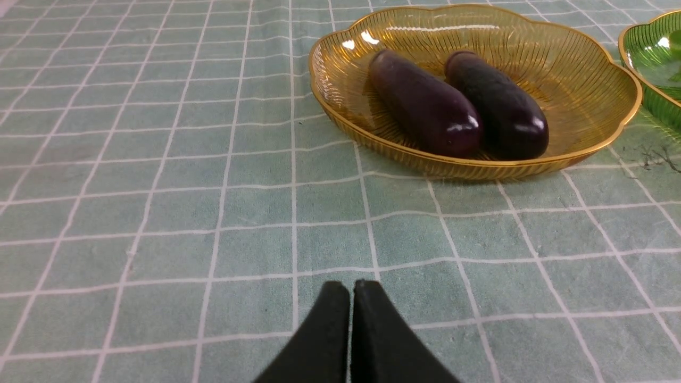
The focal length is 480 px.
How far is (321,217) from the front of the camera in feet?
1.000

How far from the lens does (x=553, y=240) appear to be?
0.291m

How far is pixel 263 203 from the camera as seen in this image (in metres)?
0.315

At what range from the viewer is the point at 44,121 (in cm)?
38.7

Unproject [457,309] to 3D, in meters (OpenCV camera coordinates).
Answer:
(0.060, 0.059, 0.253)

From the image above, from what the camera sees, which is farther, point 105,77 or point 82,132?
point 105,77

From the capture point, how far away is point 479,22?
44.3cm

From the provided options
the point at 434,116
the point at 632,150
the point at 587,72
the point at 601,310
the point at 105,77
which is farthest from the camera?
the point at 105,77

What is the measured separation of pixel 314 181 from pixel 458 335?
14.3cm

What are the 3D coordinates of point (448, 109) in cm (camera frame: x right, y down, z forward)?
(7.1, -5.9, 32.0)

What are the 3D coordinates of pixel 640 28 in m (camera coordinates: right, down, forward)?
(0.261, -0.149, 0.423)

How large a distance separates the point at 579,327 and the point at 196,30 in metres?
0.452

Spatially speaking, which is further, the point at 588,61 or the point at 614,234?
the point at 588,61

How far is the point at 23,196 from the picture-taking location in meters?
0.320

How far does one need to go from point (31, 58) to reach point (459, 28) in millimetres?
409

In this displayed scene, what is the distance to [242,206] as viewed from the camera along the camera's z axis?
31.3cm

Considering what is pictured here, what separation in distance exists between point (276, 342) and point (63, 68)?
0.366 metres

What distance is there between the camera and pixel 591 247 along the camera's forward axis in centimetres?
28.6

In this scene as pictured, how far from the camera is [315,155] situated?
35.2cm

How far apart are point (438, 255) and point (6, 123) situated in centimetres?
35.3

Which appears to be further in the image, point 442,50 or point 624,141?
point 442,50

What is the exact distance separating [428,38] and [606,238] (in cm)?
24.4

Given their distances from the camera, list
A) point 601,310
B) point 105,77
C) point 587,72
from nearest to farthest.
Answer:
point 601,310
point 587,72
point 105,77
